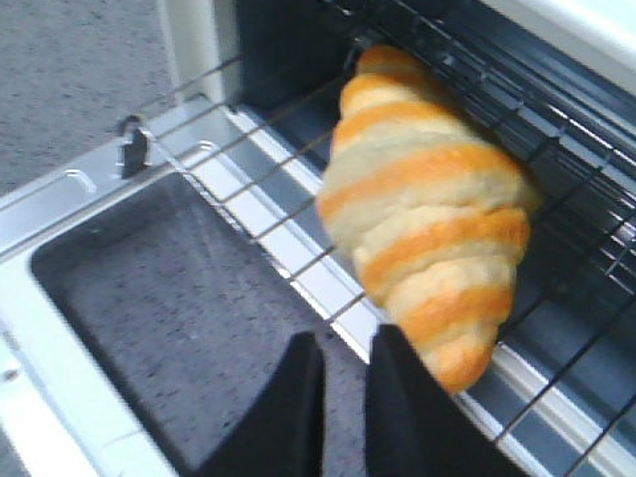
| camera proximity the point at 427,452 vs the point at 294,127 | the point at 427,452 |
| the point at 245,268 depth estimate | 345 mm |
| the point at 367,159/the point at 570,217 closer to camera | the point at 367,159 |
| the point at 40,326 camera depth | 282 mm |
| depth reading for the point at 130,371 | 308 mm |
